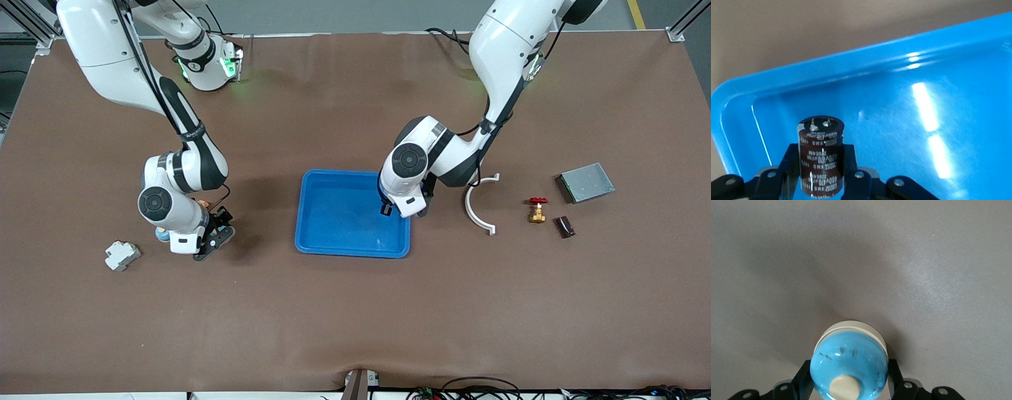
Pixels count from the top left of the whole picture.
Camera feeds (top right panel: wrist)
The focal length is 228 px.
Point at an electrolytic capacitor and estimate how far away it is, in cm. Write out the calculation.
Position in the image: (820, 156)
Edge pixels: (820, 116), (820, 198)
Span in pixels = 198 - 116 = 82 px
True span: about 5.1 cm
Distance = focal length * true span / span in pixels = 228 * 5.1 / 82 = 14.2 cm
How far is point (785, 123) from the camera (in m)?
0.201
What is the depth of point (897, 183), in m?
0.108
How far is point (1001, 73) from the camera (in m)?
0.166
